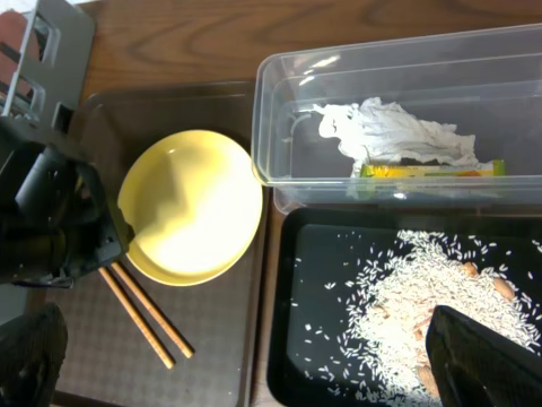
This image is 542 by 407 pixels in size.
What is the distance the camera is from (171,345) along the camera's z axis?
398 millimetres

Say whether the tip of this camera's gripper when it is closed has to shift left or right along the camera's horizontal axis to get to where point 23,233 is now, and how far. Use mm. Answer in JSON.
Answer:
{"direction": "left", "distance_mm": 171}

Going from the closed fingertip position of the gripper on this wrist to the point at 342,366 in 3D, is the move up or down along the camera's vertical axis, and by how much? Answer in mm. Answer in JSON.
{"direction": "down", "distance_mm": 124}

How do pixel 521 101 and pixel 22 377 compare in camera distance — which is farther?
pixel 521 101

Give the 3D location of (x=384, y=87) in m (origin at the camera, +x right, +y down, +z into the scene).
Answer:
(0.120, -0.124, 0.402)

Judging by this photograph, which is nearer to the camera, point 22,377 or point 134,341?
point 22,377

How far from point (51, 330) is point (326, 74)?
355mm

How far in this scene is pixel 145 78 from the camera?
1.656 feet

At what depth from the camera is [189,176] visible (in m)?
0.449

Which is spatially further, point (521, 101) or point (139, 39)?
point (139, 39)

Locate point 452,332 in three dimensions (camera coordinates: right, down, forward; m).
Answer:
(0.040, 0.029, 0.085)

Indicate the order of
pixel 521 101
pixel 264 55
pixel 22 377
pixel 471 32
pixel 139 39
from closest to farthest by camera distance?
1. pixel 22 377
2. pixel 471 32
3. pixel 521 101
4. pixel 264 55
5. pixel 139 39

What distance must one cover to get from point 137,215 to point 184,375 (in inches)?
7.75

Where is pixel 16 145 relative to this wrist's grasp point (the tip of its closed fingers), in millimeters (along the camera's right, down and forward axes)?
(-153, -71, 123)

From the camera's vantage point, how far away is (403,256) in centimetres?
37.7

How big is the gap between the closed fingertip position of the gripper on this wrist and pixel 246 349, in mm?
311

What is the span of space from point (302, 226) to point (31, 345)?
336 millimetres

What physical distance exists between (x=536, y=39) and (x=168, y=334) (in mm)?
466

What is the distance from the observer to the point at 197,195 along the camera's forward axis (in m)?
0.440

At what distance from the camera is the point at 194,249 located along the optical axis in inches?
16.66

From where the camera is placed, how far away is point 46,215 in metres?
0.251

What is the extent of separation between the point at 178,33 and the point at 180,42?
16mm

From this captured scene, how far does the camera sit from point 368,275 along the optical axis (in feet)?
1.244

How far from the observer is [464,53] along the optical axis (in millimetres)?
370

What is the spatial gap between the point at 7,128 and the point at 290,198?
26.8 centimetres

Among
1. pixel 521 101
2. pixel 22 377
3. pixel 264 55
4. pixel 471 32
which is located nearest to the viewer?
pixel 22 377

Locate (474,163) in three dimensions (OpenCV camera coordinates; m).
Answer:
(0.193, -0.038, 0.364)
